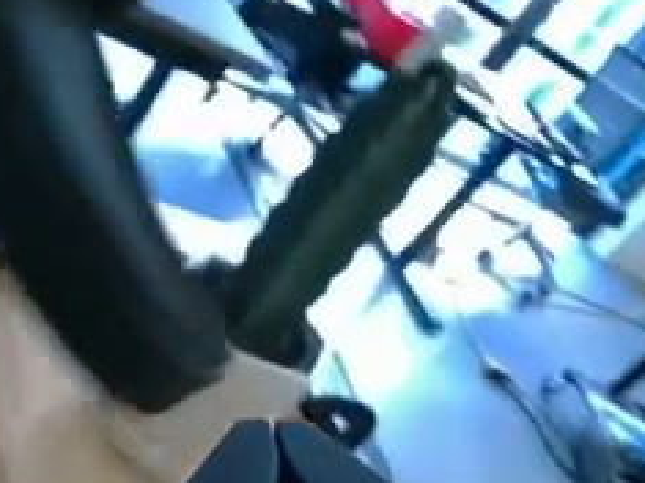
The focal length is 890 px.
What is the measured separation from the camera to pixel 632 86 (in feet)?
17.464

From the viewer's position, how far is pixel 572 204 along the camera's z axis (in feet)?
15.392

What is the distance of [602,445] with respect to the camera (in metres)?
3.381

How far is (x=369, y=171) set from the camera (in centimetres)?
58.9

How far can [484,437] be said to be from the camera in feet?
10.285

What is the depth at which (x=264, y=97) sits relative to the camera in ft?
13.588

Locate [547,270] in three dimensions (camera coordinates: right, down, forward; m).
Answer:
(1.108, 0.155, 4.693)

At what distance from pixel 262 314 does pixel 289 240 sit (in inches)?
2.48

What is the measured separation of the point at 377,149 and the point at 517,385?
318.1 cm

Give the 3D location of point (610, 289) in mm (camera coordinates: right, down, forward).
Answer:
(1564, 278, 5190)

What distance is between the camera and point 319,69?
3.931 m

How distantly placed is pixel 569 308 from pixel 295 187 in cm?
424.4

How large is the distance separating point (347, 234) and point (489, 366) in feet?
10.142

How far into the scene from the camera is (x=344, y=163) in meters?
0.593

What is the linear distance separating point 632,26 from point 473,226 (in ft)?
5.278

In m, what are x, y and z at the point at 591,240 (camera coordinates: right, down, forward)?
(1.517, 0.005, 5.411)

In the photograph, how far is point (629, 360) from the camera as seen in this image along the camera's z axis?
15.131ft
